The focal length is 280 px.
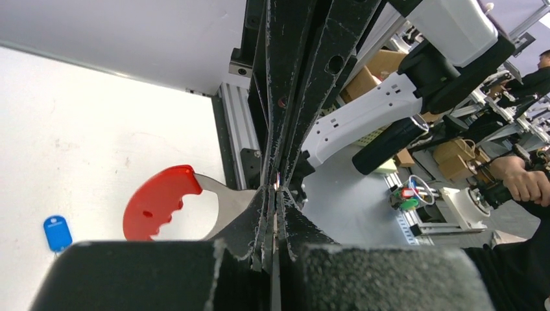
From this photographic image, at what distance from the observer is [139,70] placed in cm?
59.1

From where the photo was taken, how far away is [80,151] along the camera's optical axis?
418mm

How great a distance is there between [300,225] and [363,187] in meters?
0.724

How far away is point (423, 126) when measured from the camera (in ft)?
2.295

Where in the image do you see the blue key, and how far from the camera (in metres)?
(57, 232), 0.341 metres

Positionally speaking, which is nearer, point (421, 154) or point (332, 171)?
point (332, 171)

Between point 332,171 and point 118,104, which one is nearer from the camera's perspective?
point 118,104

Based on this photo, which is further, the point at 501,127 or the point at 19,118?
the point at 501,127

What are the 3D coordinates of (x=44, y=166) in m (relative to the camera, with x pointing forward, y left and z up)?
(0.379, 0.320, -0.011)

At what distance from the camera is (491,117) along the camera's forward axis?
347.4cm

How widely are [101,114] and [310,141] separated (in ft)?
1.169

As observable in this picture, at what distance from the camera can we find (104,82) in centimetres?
51.6

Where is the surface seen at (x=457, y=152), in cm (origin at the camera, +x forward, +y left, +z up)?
(341.4, -218.9, 6.7)

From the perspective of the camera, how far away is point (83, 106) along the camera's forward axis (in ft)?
1.524

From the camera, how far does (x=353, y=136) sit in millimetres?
450

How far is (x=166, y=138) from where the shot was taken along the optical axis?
51.8 cm

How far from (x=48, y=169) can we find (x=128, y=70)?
0.926ft

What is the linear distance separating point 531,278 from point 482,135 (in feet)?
11.549

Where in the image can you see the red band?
(159, 203)
